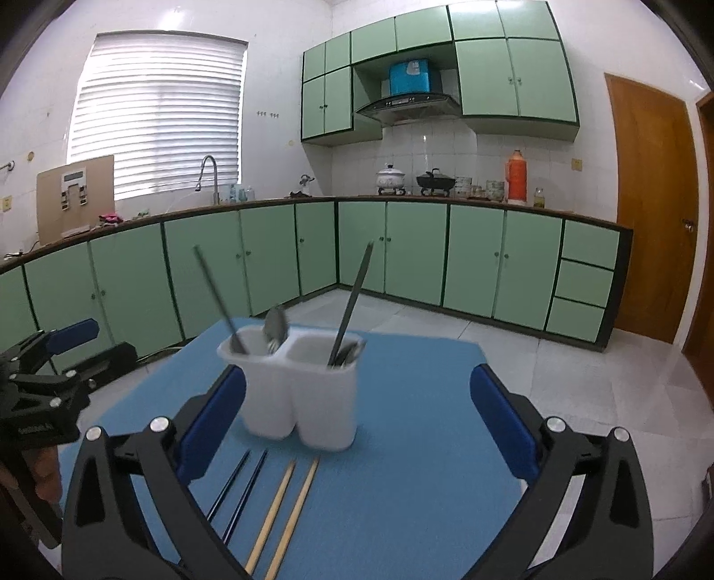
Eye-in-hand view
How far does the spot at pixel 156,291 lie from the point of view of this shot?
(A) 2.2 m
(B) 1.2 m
(B) 1.2 m

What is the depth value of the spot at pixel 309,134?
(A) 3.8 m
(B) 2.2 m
(B) 2.2 m

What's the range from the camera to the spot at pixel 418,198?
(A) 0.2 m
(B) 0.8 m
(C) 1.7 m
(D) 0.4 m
(C) 1.7 m

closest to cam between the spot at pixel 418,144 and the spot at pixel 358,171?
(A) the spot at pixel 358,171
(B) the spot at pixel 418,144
(B) the spot at pixel 418,144

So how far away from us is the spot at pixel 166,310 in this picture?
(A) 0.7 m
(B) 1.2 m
(B) 1.2 m

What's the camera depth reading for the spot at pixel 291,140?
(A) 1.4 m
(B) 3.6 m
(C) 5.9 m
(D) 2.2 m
(D) 2.2 m

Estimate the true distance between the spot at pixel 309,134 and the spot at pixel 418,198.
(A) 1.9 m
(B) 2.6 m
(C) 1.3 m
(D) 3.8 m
(C) 1.3 m

